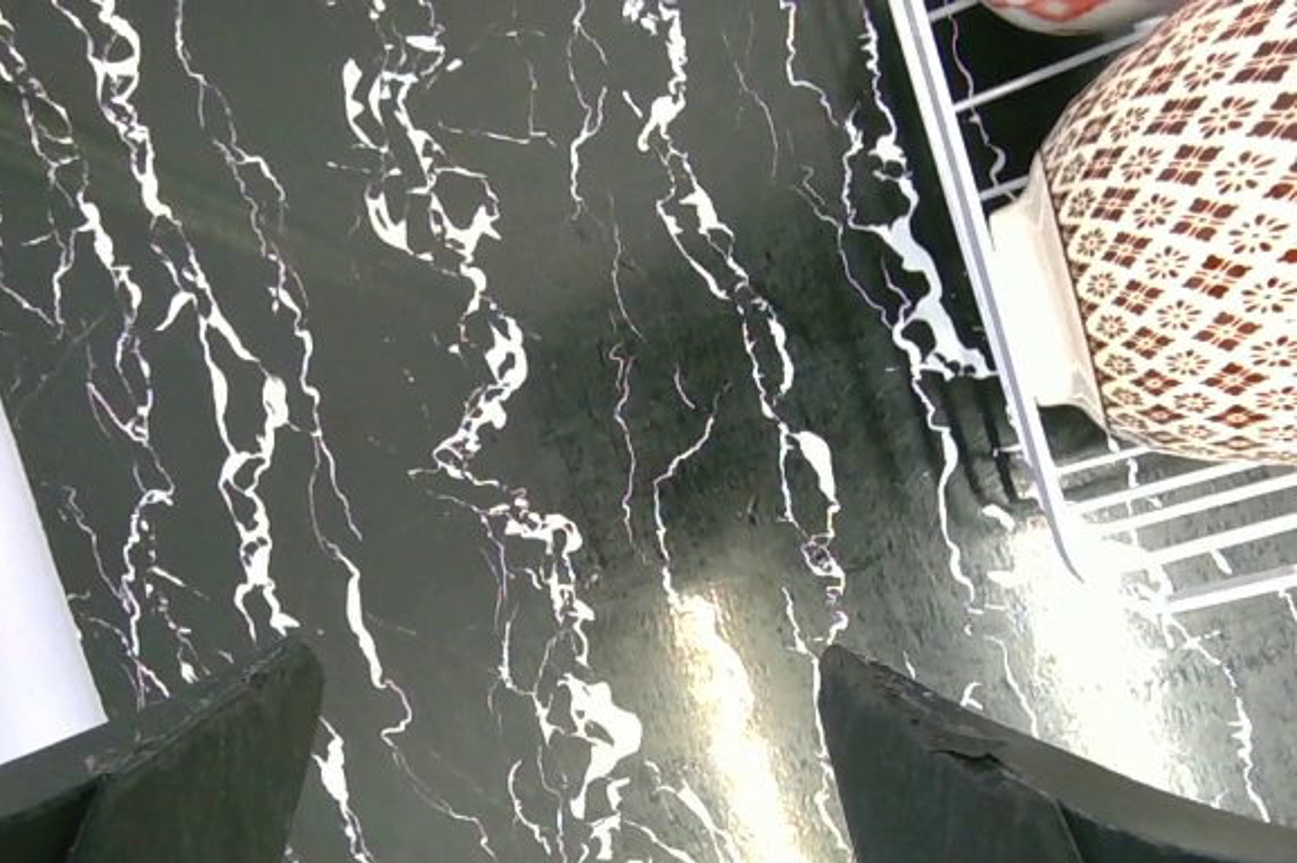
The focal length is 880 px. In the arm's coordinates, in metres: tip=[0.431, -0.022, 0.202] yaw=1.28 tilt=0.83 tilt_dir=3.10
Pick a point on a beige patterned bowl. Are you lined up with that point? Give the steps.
Beige patterned bowl: pixel (1145, 246)
Spot straight below the gripper: (705, 566)
Gap right in the picture ≈ 0.105 m
Gap up in the picture ≈ 0.082 m
Picture right, in the arm's axes = (cos(yaw), sin(yaw)) = (cos(1.28), sin(1.28)) = (0.287, 0.958)
Picture up, in the arm's axes = (-sin(yaw), cos(yaw)) = (-0.958, 0.287)
Move = gap right × picture right + gap up × picture up = 0.105 × (0.287, 0.958) + 0.082 × (-0.958, 0.287) = (-0.048, 0.124) m
New position = tip + move = (0.431, -0.022) + (-0.048, 0.124) = (0.383, 0.102) m
Length of the move = √((-0.048)² + 0.124²) = 0.133 m
Lined up (within 0.02 m)? 0.133 ≥ 0.02, so no
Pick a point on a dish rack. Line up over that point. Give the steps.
Dish rack: pixel (1185, 533)
Spot straight below the gripper: (705, 566)
Gap right in the picture ≈ 0.160 m
Gap up in the picture ≈ 0.017 m
Picture right, in the arm's axes = (cos(yaw), sin(yaw)) = (cos(1.28), sin(1.28)) = (0.287, 0.958)
Picture up, in the arm's axes = (-sin(yaw), cos(yaw)) = (-0.958, 0.287)
Move = gap right × picture right + gap up × picture up = 0.160 × (0.287, 0.958) + 0.017 × (-0.958, 0.287) = (0.030, 0.158) m
New position = tip + move = (0.431, -0.022) + (0.030, 0.158) = (0.461, 0.136) m
Length of the move = √(0.030² + 0.158²) = 0.161 m
Lined up to begin with (within 0.02 m)? 0.161 ≥ 0.02, so no
